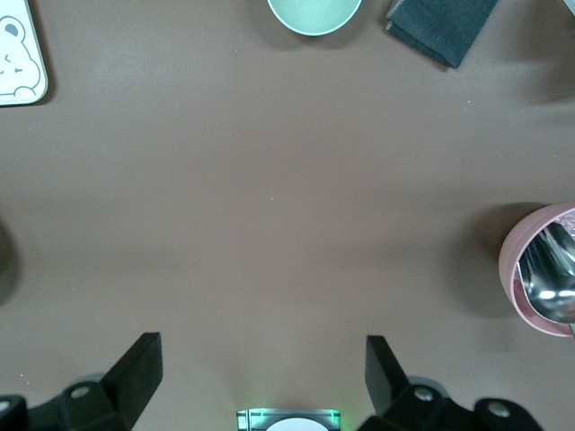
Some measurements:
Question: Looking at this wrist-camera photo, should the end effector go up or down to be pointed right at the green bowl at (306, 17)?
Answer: up

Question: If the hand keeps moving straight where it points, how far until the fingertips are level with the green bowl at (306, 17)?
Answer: 0.322 m

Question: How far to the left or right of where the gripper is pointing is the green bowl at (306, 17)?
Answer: 0.036 m right

